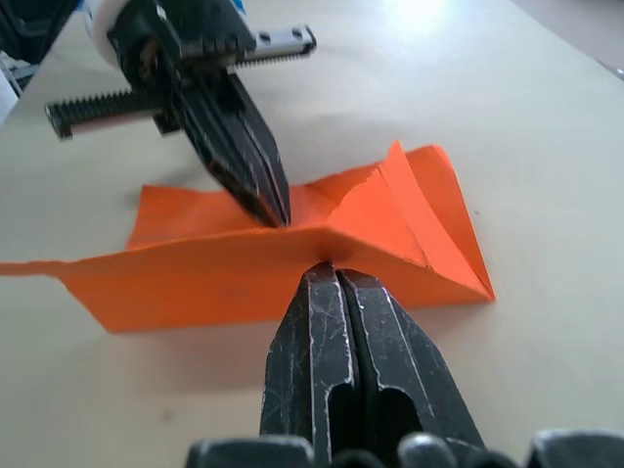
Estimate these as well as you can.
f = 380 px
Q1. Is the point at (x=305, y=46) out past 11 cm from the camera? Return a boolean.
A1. True

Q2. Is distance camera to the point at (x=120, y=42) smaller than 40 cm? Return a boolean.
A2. True

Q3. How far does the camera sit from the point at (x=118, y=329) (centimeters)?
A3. Roughly 15 cm from the viewpoint.

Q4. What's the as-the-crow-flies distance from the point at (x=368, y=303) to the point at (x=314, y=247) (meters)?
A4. Around 0.03 m.

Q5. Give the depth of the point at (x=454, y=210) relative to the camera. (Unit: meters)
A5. Roughly 0.18 m from the viewpoint.

